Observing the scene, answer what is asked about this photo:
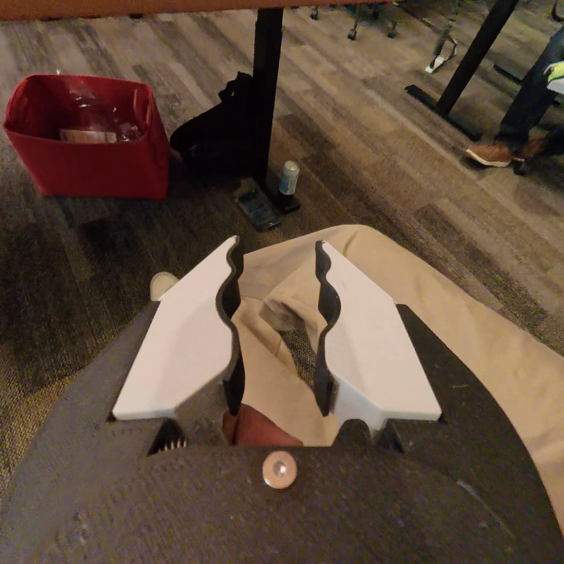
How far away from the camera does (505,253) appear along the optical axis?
1.22 metres

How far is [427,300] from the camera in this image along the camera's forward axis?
0.39m

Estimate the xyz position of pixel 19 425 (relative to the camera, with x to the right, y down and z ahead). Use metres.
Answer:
(-0.629, 0.341, 0.710)

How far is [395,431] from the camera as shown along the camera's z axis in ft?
0.20

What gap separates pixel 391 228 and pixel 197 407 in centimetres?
126.7

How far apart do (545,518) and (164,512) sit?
2.46 inches

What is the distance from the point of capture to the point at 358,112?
161.6 centimetres

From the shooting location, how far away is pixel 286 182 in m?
1.11

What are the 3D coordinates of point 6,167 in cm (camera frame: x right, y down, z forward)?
(-103.7, -43.9, 108.3)

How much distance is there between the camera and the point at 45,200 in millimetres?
1036

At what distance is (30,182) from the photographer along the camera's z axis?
106.3 cm

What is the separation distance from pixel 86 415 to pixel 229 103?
1.06 m

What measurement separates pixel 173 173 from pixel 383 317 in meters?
1.28

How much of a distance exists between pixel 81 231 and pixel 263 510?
1.19 meters

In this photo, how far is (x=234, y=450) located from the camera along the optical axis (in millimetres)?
54

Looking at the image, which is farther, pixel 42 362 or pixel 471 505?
pixel 42 362

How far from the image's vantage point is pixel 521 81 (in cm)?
207.6

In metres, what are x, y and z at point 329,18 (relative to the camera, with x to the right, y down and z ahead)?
(0.393, -2.147, 2.259)

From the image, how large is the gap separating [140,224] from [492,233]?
1.47 meters

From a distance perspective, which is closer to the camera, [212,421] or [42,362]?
[212,421]
